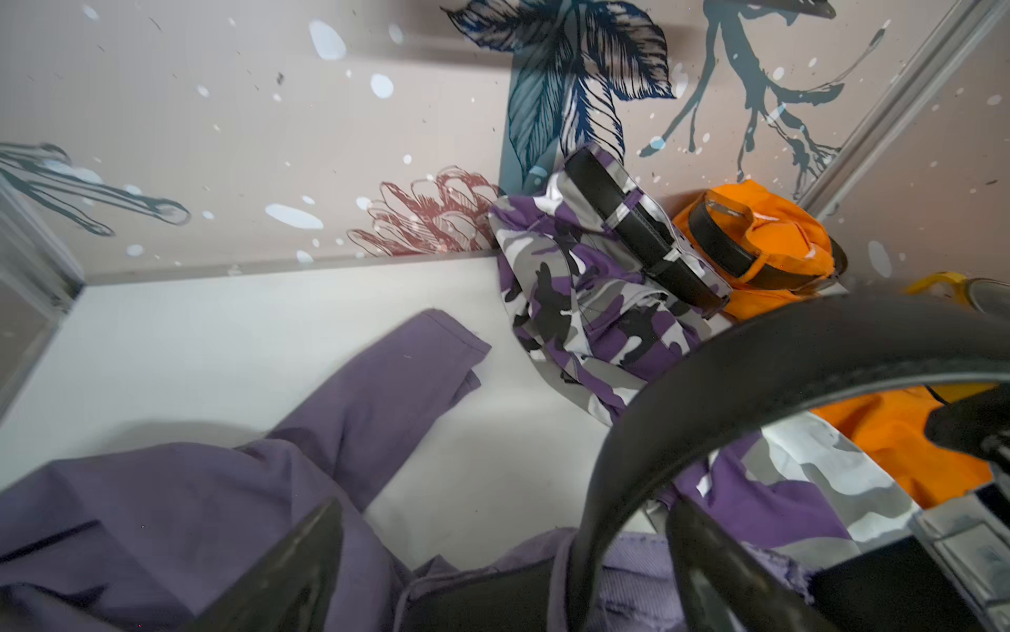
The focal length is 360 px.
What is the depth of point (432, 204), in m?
0.52
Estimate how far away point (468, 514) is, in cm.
31.9
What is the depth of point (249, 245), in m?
0.48
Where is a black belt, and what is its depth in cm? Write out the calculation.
Position in the image: (643, 233)
Edges: (576, 153), (708, 315)
Apparent size = sqrt((708 - 576)**2 + (315 - 153)**2) = 209 px
Real size ~ 26.0 cm
Distance from the camera = focal length * real size / apparent size = 360 * 26.0 / 209 = 44.8 cm
